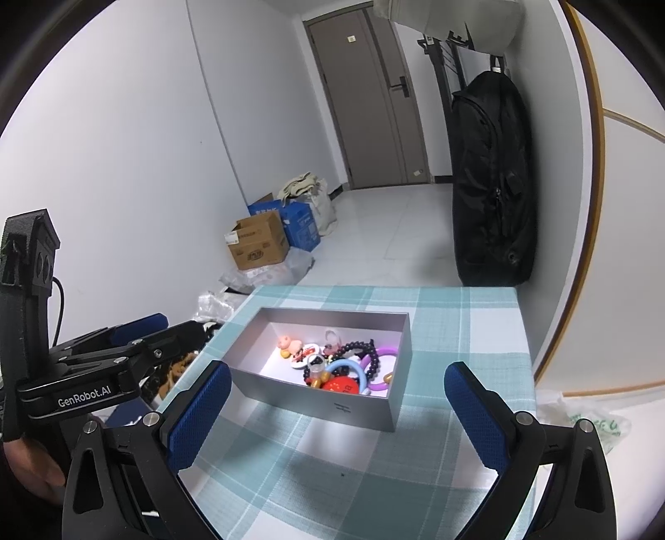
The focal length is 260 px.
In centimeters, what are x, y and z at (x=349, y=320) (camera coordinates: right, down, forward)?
(1.1, 3.4, 27.0)

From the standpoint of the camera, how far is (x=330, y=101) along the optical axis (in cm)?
199.6

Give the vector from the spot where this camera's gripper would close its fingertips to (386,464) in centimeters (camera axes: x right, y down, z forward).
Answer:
(3.9, 11.2, 4.8)

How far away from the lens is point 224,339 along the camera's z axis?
369 mm

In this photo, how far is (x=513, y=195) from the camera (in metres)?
0.33

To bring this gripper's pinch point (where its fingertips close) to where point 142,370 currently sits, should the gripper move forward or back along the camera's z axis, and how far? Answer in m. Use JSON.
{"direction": "back", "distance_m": 0.034}

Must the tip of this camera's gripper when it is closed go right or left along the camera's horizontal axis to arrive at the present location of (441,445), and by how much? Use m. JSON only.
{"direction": "right", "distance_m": 0.086}

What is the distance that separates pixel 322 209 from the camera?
1.62 meters

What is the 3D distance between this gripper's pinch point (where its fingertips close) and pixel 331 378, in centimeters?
13.6

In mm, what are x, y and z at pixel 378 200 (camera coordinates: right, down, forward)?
(337, -743, 2064)

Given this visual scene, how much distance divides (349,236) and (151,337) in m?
1.54

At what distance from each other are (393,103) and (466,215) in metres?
2.10

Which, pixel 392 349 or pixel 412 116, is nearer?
pixel 392 349

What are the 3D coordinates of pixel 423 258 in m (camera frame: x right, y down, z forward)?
(0.414, -0.147, 1.203)

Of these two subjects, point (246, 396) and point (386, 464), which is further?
point (246, 396)

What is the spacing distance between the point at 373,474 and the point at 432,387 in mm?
103

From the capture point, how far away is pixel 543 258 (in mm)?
346

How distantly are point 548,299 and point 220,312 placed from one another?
117.5cm

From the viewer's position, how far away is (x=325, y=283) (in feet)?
4.02

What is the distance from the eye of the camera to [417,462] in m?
0.17

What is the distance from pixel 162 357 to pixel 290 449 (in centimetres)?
15.6

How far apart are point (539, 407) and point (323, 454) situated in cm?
48.0

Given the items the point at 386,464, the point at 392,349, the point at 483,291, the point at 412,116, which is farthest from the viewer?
the point at 412,116

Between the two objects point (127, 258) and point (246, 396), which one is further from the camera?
point (127, 258)

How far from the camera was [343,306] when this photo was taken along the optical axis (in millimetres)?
376

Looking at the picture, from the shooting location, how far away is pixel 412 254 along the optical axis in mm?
1260

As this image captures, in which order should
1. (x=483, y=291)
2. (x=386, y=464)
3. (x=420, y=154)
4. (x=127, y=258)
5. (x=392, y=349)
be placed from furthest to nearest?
1. (x=420, y=154)
2. (x=127, y=258)
3. (x=483, y=291)
4. (x=392, y=349)
5. (x=386, y=464)
